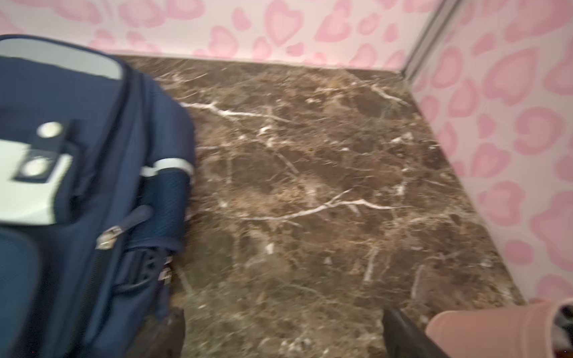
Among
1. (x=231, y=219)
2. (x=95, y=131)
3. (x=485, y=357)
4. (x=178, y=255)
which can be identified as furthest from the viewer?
(x=231, y=219)

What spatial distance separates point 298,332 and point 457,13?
21.71 inches

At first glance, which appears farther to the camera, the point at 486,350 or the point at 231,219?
the point at 231,219

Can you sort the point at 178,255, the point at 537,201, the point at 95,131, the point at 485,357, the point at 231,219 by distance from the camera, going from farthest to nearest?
the point at 537,201, the point at 231,219, the point at 178,255, the point at 95,131, the point at 485,357

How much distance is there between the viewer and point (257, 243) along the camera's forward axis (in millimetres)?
260

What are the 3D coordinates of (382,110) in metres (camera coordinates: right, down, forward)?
(0.176, -0.117, 0.415)

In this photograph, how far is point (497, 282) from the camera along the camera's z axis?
27.7 cm

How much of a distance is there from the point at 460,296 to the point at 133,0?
627mm

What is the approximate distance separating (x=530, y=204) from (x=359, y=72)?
1.110ft

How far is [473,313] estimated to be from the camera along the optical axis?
20.7 cm

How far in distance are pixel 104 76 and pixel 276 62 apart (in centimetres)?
32.5

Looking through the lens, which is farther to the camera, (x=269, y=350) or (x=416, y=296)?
(x=416, y=296)

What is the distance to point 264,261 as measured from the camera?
0.823ft

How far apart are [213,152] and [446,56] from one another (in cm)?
47.5

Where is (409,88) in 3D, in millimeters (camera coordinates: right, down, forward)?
(252, -175, 465)

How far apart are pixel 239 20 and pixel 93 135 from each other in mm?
331

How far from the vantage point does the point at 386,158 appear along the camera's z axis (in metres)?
0.355

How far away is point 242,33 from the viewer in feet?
1.419

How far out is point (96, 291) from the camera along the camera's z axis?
17.0 cm

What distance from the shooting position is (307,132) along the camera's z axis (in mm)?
362

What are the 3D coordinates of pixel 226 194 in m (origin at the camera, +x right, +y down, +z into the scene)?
(-0.078, 0.018, 0.286)

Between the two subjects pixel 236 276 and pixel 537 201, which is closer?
pixel 236 276

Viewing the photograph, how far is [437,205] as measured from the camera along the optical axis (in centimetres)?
32.3
